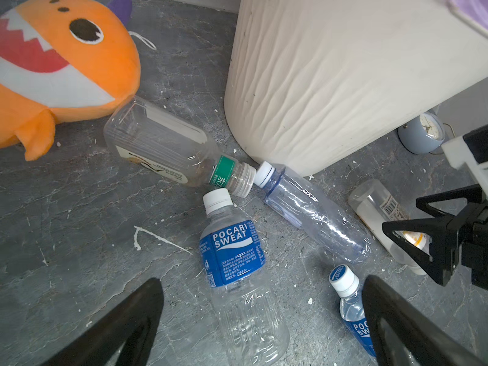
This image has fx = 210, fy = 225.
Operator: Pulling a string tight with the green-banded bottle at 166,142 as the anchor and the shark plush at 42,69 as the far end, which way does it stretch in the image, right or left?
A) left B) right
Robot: A) left
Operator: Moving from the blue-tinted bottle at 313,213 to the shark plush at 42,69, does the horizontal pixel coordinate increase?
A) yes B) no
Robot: B) no
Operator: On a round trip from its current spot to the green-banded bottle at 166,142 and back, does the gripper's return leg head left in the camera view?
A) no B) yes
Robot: A) no
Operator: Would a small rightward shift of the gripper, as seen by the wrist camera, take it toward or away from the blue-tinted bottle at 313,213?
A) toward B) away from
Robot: A) toward
